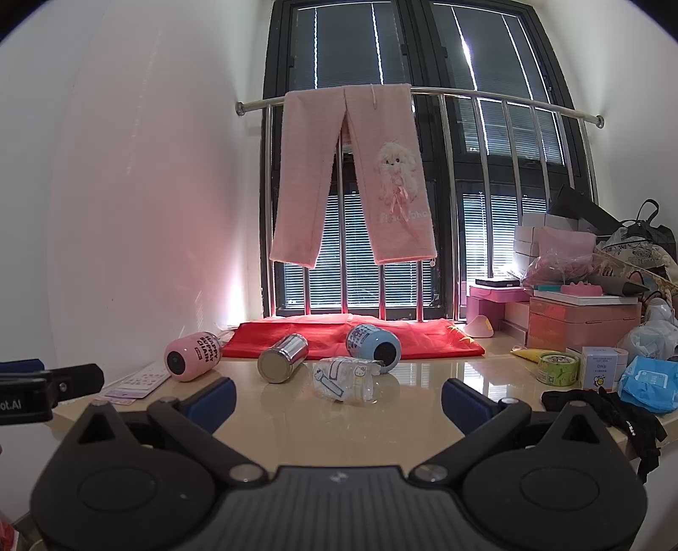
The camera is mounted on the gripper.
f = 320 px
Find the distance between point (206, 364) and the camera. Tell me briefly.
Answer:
Point (206, 364) sits 582 millimeters from the camera.
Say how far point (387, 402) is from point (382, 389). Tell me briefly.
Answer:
The distance from point (387, 402) to point (382, 389) is 54 millimeters.
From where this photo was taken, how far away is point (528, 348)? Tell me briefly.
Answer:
In this image, the depth of point (528, 348) is roughly 607 millimeters.
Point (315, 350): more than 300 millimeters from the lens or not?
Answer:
Yes.
